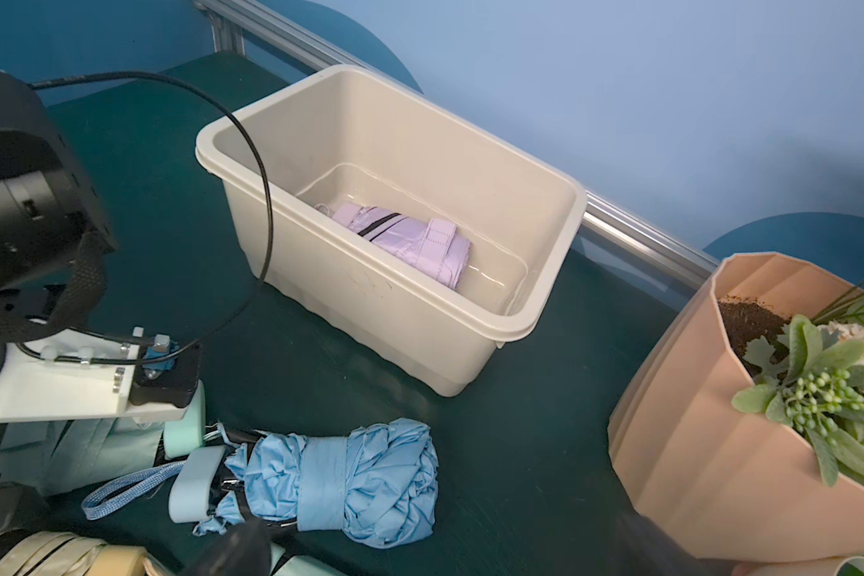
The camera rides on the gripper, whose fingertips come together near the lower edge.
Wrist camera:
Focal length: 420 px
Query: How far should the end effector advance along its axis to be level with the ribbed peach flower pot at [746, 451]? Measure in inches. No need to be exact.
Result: Close to 6 in.
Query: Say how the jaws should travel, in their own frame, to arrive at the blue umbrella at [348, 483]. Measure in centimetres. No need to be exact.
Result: The fingertips will meet the blue umbrella at [348, 483] after a gripper-frame move of 6 cm to the left, 14 cm down and 15 cm forward.
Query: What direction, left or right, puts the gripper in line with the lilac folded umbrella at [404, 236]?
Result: Left, as far as I can tell.
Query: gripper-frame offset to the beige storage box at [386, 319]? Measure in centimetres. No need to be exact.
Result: The hand-frame displacement from the fingertips to the beige storage box at [386, 319] is 4 cm to the left, 8 cm down and 25 cm forward.
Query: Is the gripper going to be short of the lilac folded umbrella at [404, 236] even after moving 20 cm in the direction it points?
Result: yes
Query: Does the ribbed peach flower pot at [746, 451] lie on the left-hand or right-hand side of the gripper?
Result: Hmm, right.
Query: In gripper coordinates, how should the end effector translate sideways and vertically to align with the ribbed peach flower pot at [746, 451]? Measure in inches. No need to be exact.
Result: Go 8 in to the right and 4 in down.
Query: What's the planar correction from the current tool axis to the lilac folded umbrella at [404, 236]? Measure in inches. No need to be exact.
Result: To center the lilac folded umbrella at [404, 236] on the tool axis, the gripper moves 1 in to the left and 2 in down.
